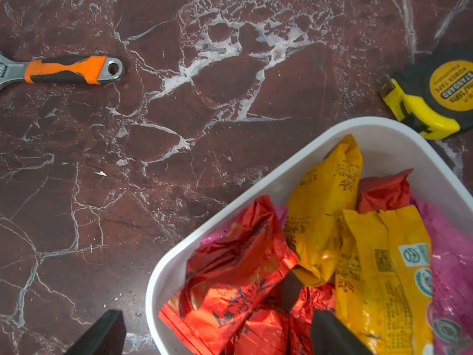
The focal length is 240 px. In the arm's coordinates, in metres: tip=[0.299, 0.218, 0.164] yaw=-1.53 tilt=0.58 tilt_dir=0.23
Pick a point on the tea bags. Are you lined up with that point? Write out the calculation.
Tea bags: at (249, 281)
Where the gripper would land: (230, 273)
Gap right in the picture ≈ 0.015 m
Gap up in the picture ≈ -0.007 m
Picture right, in the arm's axes = (cos(yaw), sin(yaw)) = (cos(-1.53), sin(-1.53)) = (0.041, -0.999)
Picture up, in the arm's axes = (-sin(yaw), cos(yaw)) = (0.999, 0.041)
Move = gap right × picture right + gap up × picture up = 0.015 × (0.041, -0.999) + (-0.007) × (0.999, 0.041) = (-0.006, -0.015) m
Target = tip + move = (0.299, 0.218) + (-0.006, -0.015) = (0.293, 0.203) m
Distance to move = √((-0.006)² + (-0.015)²) = 0.016 m
Lined up (within 0.02 m)? 0.016 < 0.02, so yes
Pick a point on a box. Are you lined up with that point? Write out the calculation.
Box: at (369, 124)
Where the gripper would land: (230, 273)
Gap right in the picture ≈ 0.102 m
Gap up in the picture ≈ 0.101 m
Picture right, in the arm's axes = (cos(yaw), sin(yaw)) = (cos(-1.53), sin(-1.53)) = (0.041, -0.999)
Picture up, in the arm's axes = (-sin(yaw), cos(yaw)) = (0.999, 0.041)
Move = gap right × picture right + gap up × picture up = 0.102 × (0.041, -0.999) + 0.101 × (0.999, 0.041) = (0.105, -0.098) m
Target = tip + move = (0.299, 0.218) + (0.105, -0.098) = (0.404, 0.120) m
Distance to move = √(0.105² + (-0.098)²) = 0.144 m
Lined up (within 0.02 m)? 0.144 ≥ 0.02, so no
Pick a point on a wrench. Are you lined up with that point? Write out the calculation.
Wrench: at (45, 70)
Where the gripper would land: (230, 273)
Gap right in the picture ≈ -0.213 m
Gap up in the picture ≈ 0.189 m
Picture right, in the arm's axes = (cos(yaw), sin(yaw)) = (cos(-1.53), sin(-1.53)) = (0.041, -0.999)
Picture up, in the arm's axes = (-sin(yaw), cos(yaw)) = (0.999, 0.041)
Move = gap right × picture right + gap up × picture up = -0.213 × (0.041, -0.999) + 0.189 × (0.999, 0.041) = (0.180, 0.221) m
Target = tip + move = (0.299, 0.218) + (0.180, 0.221) = (0.479, 0.439) m
Distance to move = √(0.180² + 0.221²) = 0.285 m
Lined up (within 0.02 m)? 0.285 ≥ 0.02, so no
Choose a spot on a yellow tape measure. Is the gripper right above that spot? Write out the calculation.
Yellow tape measure: at (445, 88)
Where the gripper would land: (230, 273)
Gap right in the picture ≈ 0.177 m
Gap up in the picture ≈ 0.137 m
Picture right, in the arm's axes = (cos(yaw), sin(yaw)) = (cos(-1.53), sin(-1.53)) = (0.041, -0.999)
Picture up, in the arm's axes = (-sin(yaw), cos(yaw)) = (0.999, 0.041)
Move = gap right × picture right + gap up × picture up = 0.177 × (0.041, -0.999) + 0.137 × (0.999, 0.041) = (0.144, -0.171) m
Target = tip + move = (0.299, 0.218) + (0.144, -0.171) = (0.443, 0.047) m
Distance to move = √(0.144² + (-0.171)²) = 0.224 m
Lined up (within 0.02 m)? 0.224 ≥ 0.02, so no
